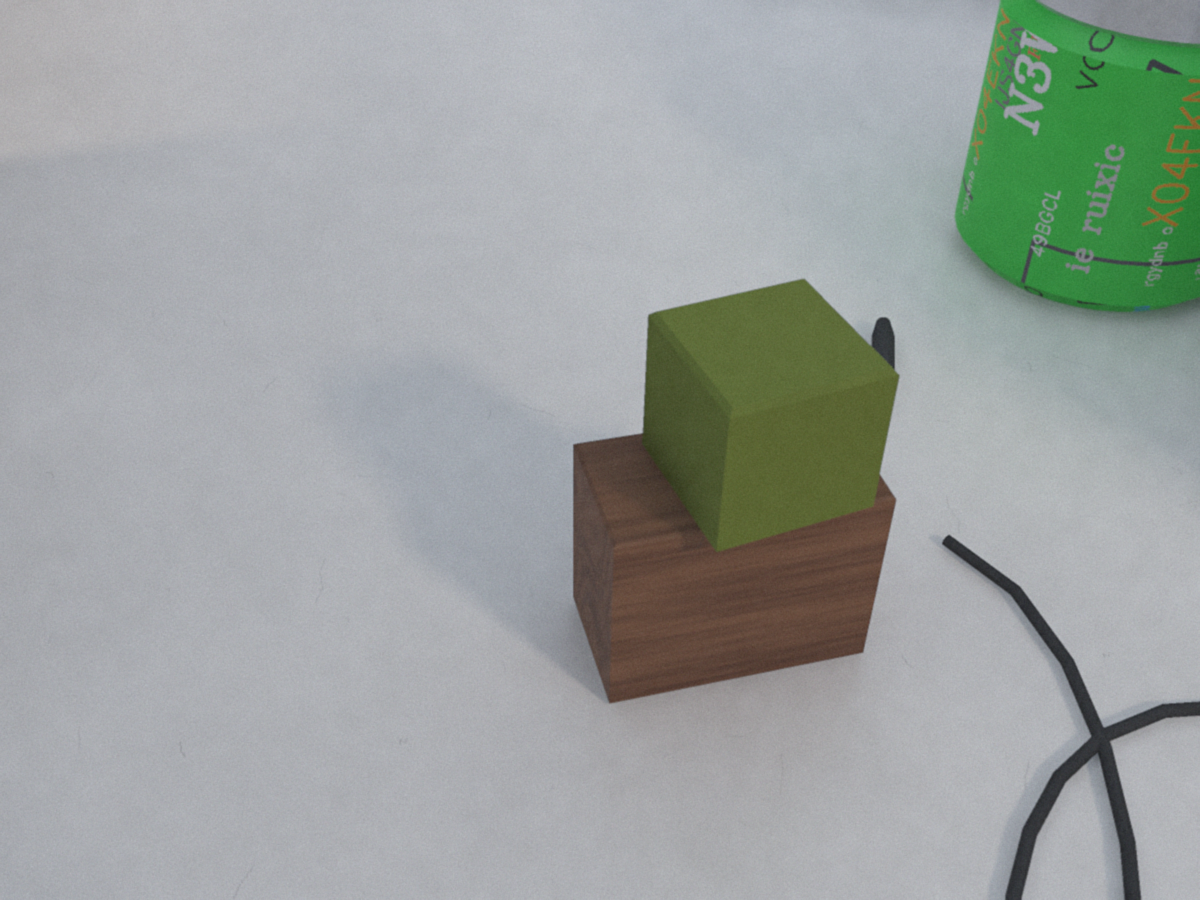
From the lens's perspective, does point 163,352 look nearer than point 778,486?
No

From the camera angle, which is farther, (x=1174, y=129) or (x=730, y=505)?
(x=1174, y=129)

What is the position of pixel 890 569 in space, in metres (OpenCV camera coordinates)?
(0.068, 0.028, 0.301)

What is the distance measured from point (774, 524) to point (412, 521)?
0.348 feet

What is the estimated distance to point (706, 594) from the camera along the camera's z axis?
25.5cm

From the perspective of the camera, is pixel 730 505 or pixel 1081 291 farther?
pixel 1081 291

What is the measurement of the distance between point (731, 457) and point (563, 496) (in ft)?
0.333

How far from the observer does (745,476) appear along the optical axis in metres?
0.227

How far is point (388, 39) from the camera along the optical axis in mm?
533

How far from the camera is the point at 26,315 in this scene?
376mm

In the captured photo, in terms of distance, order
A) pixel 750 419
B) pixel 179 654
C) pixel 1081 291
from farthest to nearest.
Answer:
pixel 1081 291 → pixel 179 654 → pixel 750 419

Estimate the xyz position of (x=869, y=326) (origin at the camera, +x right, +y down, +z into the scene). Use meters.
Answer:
(0.079, -0.036, 0.378)

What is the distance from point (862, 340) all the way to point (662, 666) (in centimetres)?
8.0

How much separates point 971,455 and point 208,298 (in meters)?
0.223

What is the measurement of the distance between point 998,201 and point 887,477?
0.354 ft

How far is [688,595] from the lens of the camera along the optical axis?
0.832ft

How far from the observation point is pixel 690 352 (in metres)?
0.230

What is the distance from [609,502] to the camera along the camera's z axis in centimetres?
24.9

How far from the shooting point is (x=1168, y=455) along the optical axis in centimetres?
33.4

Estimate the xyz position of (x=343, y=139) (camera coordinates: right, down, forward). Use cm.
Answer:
(-9.2, -11.1, 46.4)

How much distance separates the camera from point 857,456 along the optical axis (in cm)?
23.6

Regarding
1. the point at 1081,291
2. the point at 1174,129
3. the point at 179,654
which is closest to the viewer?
the point at 179,654

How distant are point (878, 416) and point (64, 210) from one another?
304mm
